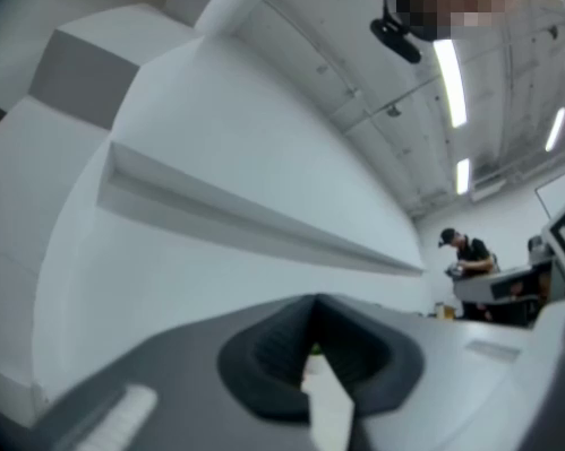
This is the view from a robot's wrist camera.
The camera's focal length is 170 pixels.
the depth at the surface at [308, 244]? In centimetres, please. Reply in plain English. Looking through the camera, the surface at [308, 244] is about 101.7cm away.
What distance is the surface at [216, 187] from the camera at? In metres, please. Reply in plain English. The surface at [216, 187] sits 0.575m from the camera.
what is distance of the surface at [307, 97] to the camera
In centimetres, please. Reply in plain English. The camera sees the surface at [307, 97] at a depth of 156.9cm.
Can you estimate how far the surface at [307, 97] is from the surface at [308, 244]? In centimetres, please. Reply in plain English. Between the surface at [308, 244] and the surface at [307, 97], the distance is 162.1cm.
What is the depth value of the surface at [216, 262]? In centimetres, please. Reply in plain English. The estimated depth of the surface at [216, 262] from the camera is 64.8cm.
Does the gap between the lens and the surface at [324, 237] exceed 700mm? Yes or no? yes
